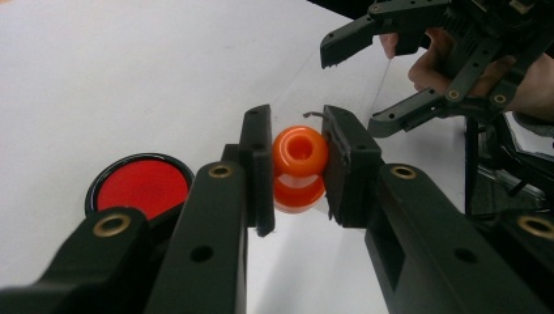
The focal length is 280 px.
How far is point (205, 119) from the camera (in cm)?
25.3
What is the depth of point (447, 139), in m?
0.307
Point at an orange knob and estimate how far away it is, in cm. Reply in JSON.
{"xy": [301, 153], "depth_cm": 10.6}
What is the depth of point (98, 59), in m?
0.270
